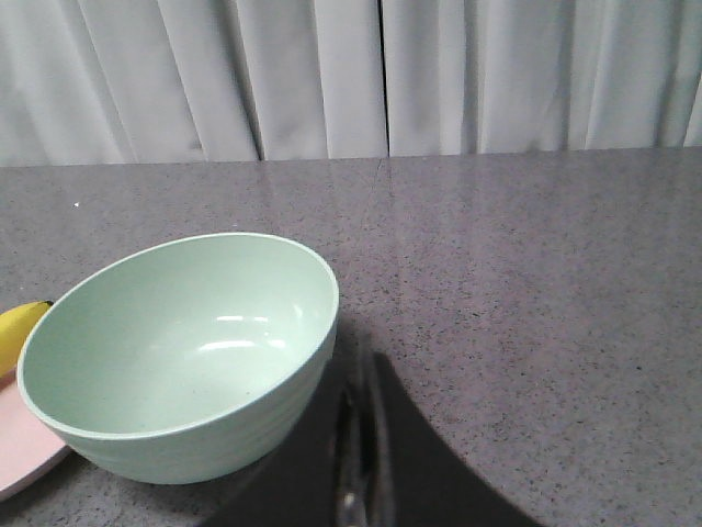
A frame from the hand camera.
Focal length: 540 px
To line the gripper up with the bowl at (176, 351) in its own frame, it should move 6 inches to the left and 6 inches down.
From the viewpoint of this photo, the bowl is 17 inches away.
